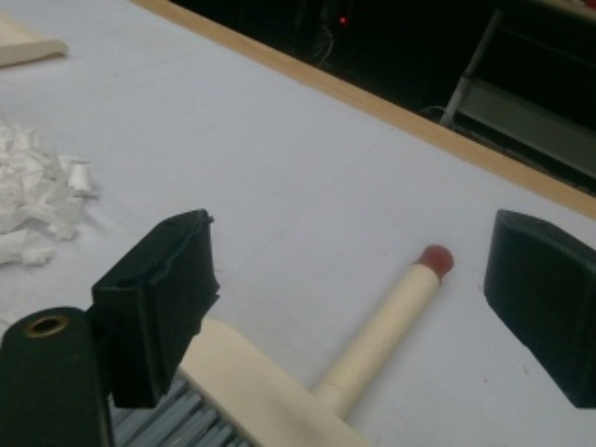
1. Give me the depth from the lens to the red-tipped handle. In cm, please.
22.2
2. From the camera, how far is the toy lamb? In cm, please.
not in this picture
